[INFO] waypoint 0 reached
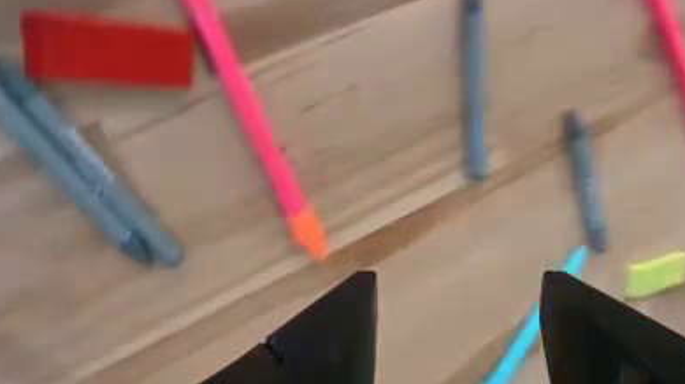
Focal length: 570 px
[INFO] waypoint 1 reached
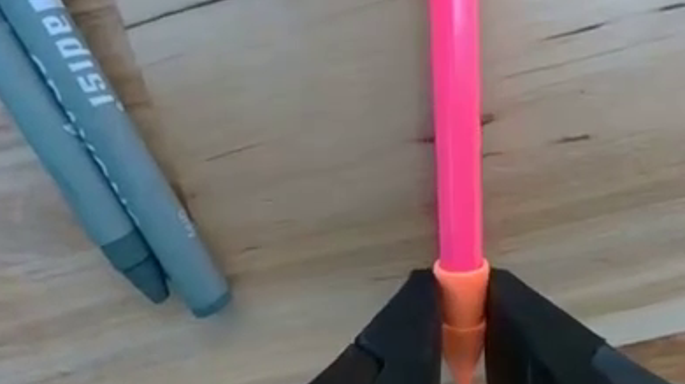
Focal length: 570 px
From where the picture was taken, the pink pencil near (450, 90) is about 0.09m away.
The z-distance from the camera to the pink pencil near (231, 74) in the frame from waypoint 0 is 0.21m.
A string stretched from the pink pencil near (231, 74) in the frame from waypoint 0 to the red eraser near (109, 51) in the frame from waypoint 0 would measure 0.04m.
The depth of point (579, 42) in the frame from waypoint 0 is 0.27m.
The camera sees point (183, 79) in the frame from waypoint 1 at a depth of 0.10m.
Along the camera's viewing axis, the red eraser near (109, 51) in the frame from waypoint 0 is 0.20m out.
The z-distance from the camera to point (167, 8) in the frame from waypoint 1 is 0.09m.
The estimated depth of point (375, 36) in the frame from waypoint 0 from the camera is 0.23m.
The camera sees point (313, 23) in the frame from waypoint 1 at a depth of 0.09m.
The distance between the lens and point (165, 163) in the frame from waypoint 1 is 0.10m.
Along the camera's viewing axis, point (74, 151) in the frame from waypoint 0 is 0.21m out.
